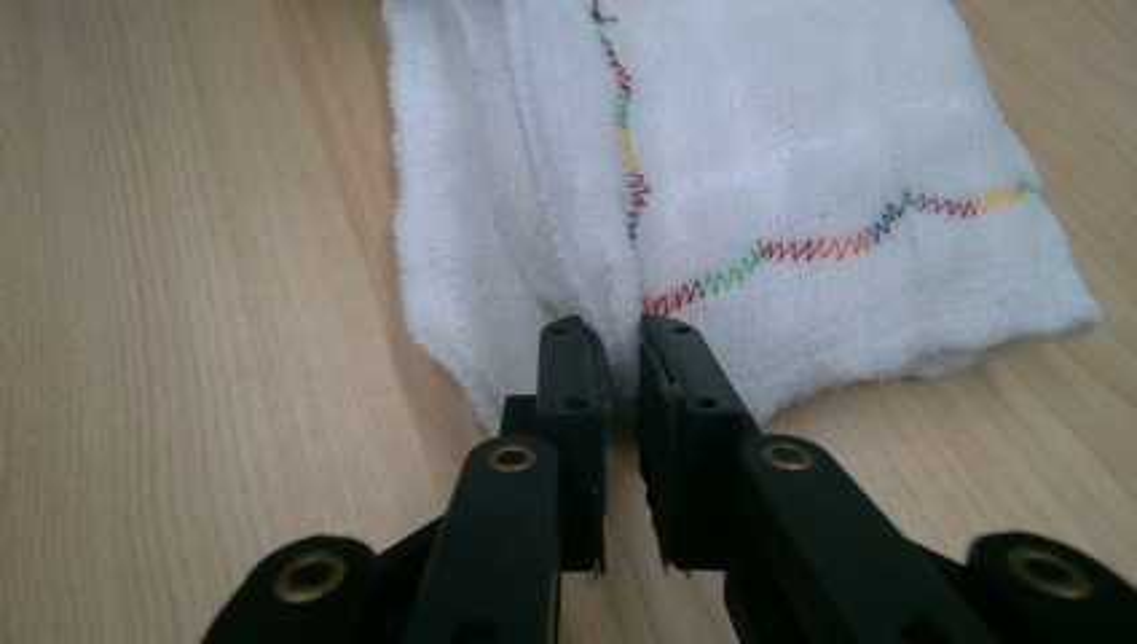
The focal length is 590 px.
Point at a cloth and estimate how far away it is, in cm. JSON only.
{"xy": [725, 165], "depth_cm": 11.9}
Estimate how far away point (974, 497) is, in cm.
12.1
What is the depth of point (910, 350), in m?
0.116
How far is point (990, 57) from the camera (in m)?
0.183
